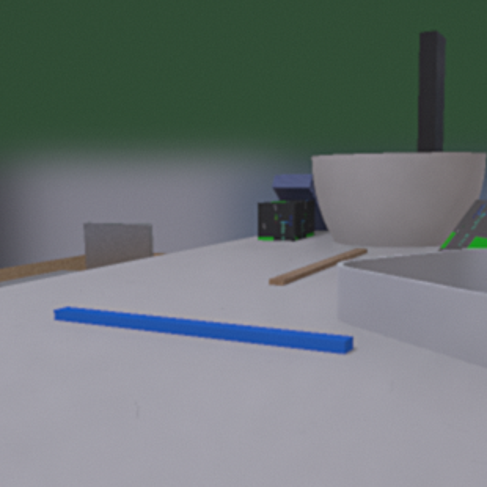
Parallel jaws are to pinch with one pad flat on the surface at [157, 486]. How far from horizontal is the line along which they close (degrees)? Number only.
90
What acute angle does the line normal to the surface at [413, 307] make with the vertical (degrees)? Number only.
90
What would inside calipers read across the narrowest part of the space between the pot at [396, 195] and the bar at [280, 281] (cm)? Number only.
5.8
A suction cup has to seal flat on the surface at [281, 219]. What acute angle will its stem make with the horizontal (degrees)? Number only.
0
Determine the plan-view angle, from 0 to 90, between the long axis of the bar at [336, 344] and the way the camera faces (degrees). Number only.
60
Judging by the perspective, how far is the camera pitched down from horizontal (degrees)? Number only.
6
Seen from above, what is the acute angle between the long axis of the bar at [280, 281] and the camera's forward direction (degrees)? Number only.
28
